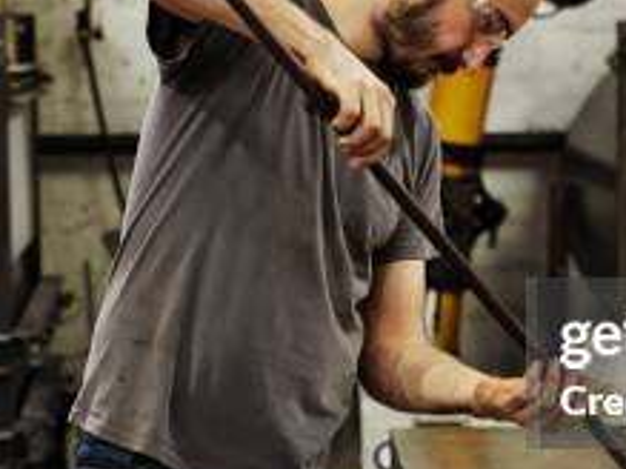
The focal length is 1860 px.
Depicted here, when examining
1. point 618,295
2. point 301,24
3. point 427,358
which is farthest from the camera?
point 618,295

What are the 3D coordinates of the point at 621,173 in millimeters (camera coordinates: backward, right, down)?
(-5196, 867, -172)

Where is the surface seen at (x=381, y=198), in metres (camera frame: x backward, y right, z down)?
(-2.66, 0.10, -0.05)

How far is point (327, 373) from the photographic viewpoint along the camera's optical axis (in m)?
2.57

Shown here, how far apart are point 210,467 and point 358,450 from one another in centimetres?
30

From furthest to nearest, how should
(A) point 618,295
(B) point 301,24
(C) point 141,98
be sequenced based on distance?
1. (C) point 141,98
2. (A) point 618,295
3. (B) point 301,24

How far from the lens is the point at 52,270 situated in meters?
6.34

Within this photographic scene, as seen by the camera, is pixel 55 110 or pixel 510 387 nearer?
pixel 510 387

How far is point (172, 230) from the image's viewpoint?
251 cm

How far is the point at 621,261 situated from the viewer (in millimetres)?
5166

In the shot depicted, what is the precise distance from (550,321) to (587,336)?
837mm

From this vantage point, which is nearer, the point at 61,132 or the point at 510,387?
the point at 510,387

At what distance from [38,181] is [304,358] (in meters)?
3.86

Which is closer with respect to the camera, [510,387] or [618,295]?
[510,387]

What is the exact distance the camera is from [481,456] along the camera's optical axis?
3628 mm

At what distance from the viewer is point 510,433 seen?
12.6 feet

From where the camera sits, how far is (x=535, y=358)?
2640 millimetres

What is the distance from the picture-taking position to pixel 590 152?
5.80m

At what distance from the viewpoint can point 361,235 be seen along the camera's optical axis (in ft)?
8.72

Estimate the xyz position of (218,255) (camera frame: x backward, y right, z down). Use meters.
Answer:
(-2.50, -0.13, 0.03)

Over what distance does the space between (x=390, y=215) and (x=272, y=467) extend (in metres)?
0.42

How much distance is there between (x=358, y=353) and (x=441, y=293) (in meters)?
3.18

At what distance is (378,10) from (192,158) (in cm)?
34
